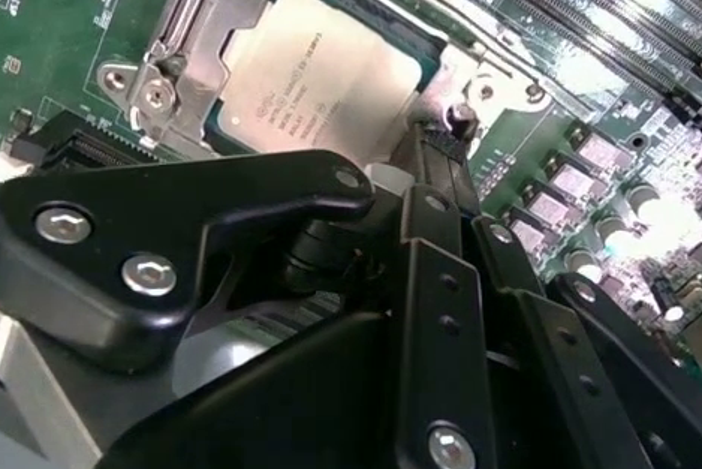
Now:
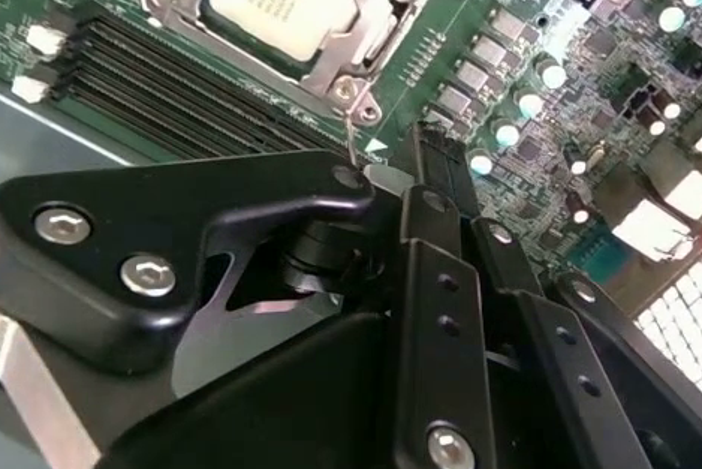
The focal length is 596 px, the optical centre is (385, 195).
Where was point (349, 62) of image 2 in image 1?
hidden
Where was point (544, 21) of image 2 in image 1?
[639, 142]
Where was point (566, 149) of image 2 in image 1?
[655, 284]
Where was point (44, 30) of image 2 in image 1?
[6, 158]
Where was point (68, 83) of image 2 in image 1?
hidden
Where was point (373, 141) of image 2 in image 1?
hidden
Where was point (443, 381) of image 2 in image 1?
on the gripper
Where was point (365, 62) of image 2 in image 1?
hidden
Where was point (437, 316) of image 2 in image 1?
on the gripper
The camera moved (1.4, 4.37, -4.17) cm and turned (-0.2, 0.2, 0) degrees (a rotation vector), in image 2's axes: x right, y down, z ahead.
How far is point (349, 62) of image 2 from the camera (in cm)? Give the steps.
Same point in image 1: hidden, so can't triangulate
Depth ≈ 20.2 cm
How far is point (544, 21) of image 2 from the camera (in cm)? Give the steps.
Same point in image 1: (639, 142)
Lens distortion: small
With the camera's turn undone = (639, 142) rotated by (0.2, -0.2, 0) degrees = (637, 140)
Parallax in y = 140 - 21 = 119 px
Pixels from centre = 140 - 195 = -55 px
Depth = (focal length × move down - pixels from centre × move ahead) / parallax = (596 × 4.37 - (-55) × (-4.17)) / 119 = (2604.52 - 229.35) / 119 = 2375.17 / 119 = 20.0 cm
